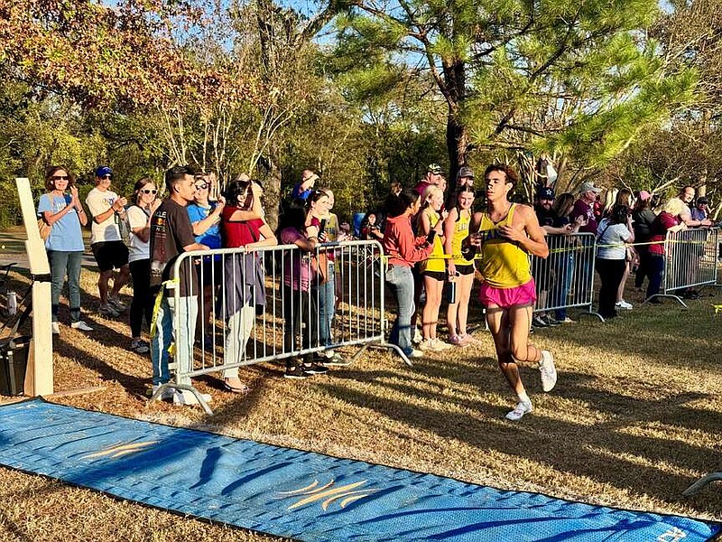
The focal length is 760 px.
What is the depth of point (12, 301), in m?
10.523
